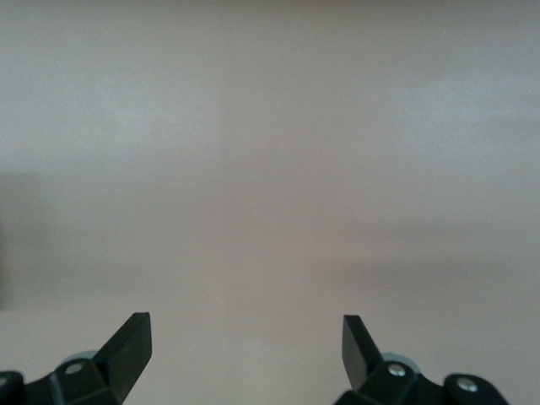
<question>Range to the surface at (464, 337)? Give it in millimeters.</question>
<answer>approx. 590 mm</answer>
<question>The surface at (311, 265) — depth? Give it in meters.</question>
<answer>approx. 0.574 m</answer>
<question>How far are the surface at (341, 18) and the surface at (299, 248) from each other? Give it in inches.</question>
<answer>approx. 15.1 in</answer>
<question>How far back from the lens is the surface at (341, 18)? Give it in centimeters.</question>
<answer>approx. 51.6 cm</answer>
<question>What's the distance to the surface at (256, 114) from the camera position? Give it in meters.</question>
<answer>approx. 0.539 m</answer>
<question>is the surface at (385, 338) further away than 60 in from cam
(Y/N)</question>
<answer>N</answer>
